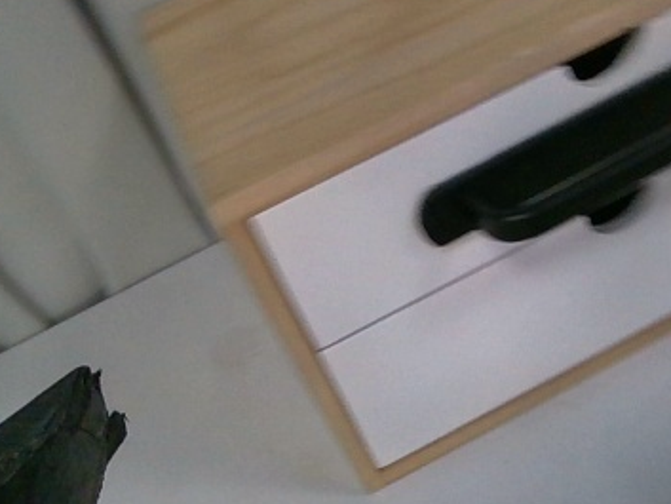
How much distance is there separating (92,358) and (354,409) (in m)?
0.298

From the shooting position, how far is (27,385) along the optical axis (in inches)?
23.45

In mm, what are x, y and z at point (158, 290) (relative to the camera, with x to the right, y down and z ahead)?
(-147, 32, 634)

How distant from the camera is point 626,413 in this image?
0.402 metres

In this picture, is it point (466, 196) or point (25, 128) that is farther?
point (25, 128)

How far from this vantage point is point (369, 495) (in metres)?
0.419

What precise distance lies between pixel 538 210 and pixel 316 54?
0.451 feet

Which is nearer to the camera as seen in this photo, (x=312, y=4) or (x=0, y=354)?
(x=312, y=4)

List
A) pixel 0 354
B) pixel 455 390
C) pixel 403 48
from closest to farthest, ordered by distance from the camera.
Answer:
pixel 403 48, pixel 455 390, pixel 0 354

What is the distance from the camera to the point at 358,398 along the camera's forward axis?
369mm

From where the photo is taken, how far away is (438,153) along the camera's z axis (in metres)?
0.309

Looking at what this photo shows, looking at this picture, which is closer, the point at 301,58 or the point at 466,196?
the point at 466,196

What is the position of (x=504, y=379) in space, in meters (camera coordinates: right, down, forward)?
(0.090, 0.068, 0.404)

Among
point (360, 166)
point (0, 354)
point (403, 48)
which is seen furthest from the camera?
point (0, 354)

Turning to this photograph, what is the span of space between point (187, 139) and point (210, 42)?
107 mm

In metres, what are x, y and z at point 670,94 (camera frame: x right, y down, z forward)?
(0.141, -0.066, 0.318)

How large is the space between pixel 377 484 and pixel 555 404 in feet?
0.356

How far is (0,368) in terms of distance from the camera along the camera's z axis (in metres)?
0.624

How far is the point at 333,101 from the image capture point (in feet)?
1.056

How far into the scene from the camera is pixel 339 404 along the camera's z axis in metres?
0.362

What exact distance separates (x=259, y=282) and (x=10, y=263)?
36.2cm

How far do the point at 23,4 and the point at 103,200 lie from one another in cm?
15.9

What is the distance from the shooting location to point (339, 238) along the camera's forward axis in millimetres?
314
